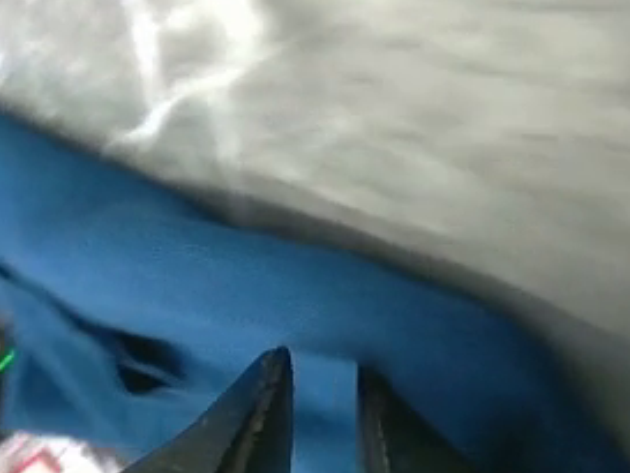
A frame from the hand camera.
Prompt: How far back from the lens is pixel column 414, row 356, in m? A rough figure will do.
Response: Approximately 0.12 m.

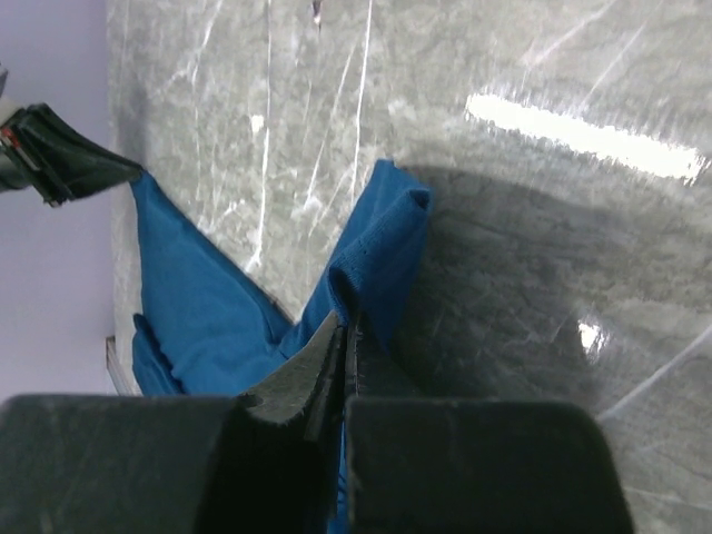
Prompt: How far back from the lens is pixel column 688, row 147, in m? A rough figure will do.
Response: Approximately 0.13 m.

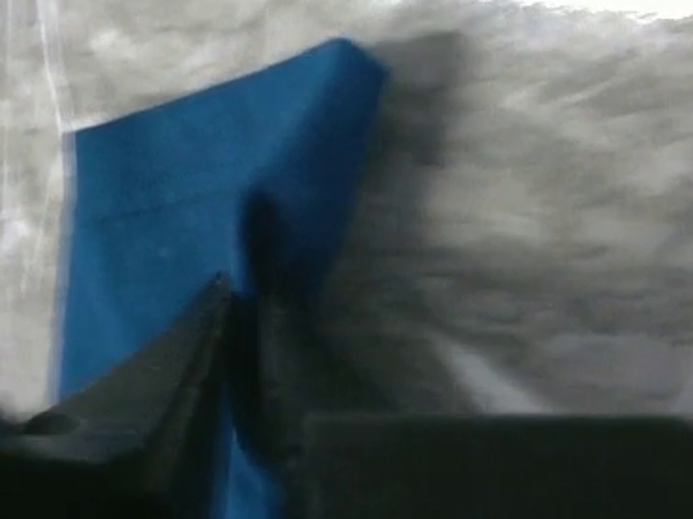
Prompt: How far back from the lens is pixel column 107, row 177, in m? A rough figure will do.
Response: Approximately 0.19 m.

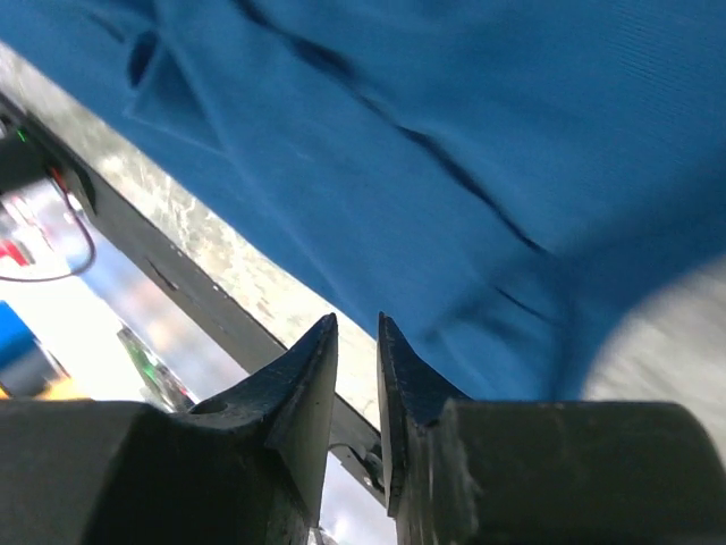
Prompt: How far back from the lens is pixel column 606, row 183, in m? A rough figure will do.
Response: Approximately 0.12 m.

